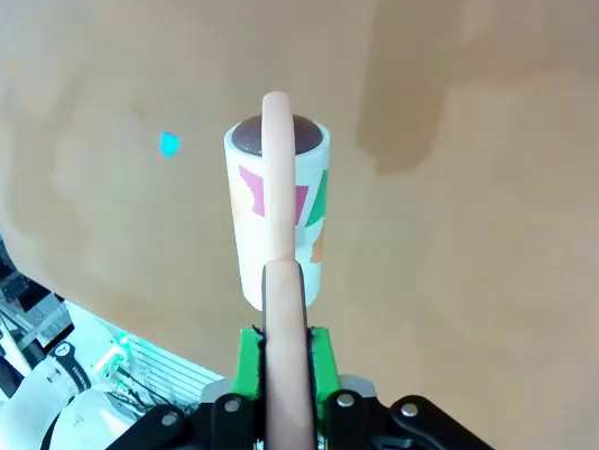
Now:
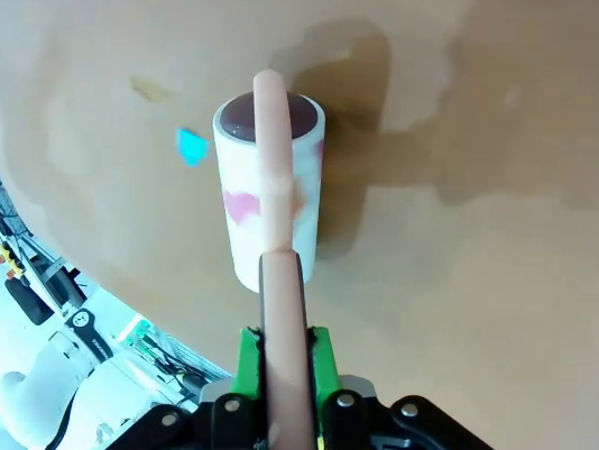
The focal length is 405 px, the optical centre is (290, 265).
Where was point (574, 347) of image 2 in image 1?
[418, 225]
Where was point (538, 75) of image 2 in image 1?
[341, 61]
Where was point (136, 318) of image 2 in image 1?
[112, 349]
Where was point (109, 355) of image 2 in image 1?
[87, 384]
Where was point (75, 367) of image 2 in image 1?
[57, 391]
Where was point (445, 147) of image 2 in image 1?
[305, 111]
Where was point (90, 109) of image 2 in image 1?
[96, 134]
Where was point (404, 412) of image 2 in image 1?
on the gripper
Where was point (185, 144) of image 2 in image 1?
[165, 143]
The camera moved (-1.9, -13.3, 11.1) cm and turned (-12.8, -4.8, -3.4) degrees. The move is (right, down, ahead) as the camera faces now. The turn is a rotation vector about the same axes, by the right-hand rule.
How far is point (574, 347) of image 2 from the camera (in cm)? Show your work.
Same point in image 1: (418, 225)
Lens distortion: too large to triangulate
Depth by eye ≈ 17.2 cm
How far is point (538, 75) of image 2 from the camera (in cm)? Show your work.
Same point in image 1: (341, 61)
Lens distortion: too large to triangulate
Depth by eye ≈ 11.2 cm
